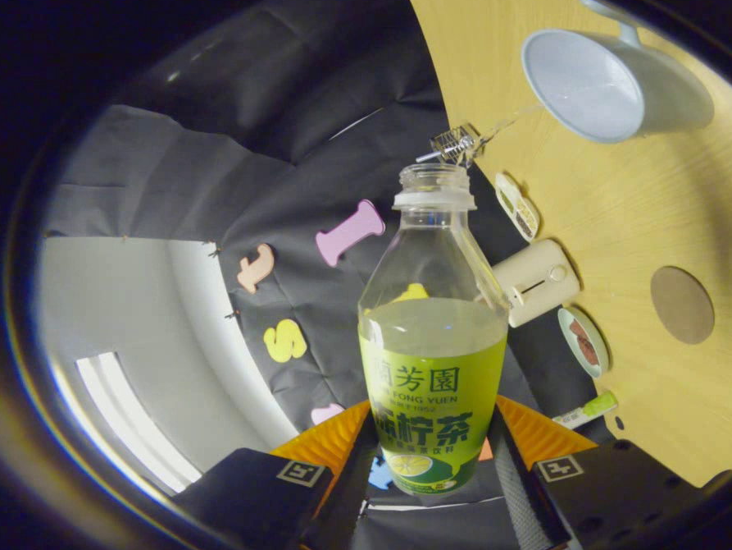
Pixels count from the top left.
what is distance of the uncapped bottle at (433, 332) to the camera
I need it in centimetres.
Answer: 8.2 centimetres
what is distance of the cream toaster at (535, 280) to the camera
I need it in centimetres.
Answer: 37.8 centimetres
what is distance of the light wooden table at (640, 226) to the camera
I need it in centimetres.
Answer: 16.6 centimetres
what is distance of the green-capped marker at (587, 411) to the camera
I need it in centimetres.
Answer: 34.8 centimetres
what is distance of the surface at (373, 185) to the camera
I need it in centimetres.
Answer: 91.4 centimetres
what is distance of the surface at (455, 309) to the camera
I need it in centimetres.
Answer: 8.3 centimetres
